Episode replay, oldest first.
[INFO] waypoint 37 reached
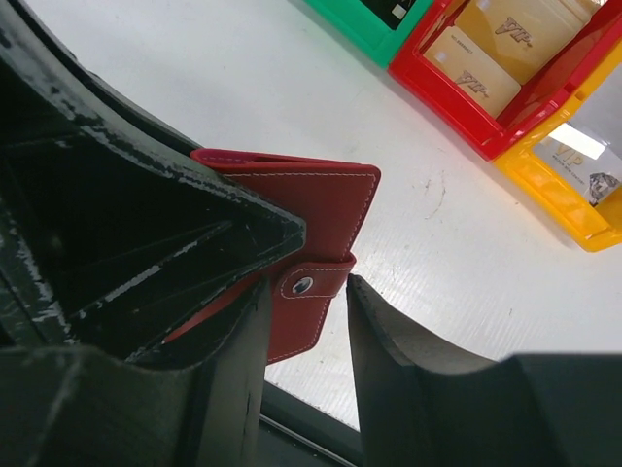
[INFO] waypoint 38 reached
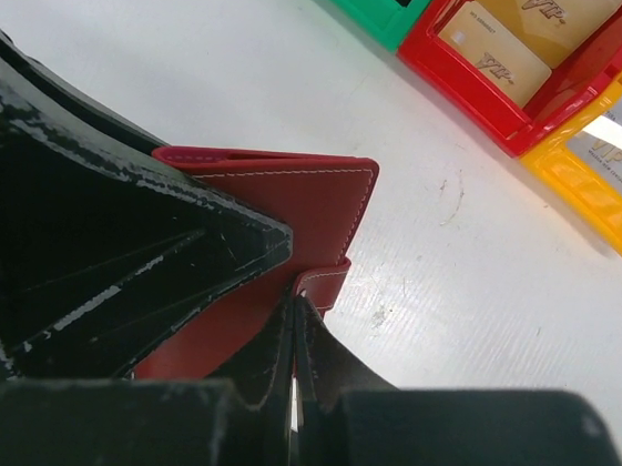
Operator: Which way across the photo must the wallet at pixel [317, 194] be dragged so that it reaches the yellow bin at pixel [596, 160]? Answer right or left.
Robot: right
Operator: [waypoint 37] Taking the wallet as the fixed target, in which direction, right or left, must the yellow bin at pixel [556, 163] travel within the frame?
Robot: left
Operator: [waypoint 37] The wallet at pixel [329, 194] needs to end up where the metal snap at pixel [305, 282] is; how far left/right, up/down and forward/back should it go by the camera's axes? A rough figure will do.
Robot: left 9 millimeters, then down 35 millimeters, then forward 18 millimeters
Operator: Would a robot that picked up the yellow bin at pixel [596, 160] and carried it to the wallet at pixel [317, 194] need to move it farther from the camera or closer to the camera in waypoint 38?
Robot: closer
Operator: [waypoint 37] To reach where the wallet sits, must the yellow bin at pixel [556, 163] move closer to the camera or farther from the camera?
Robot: closer
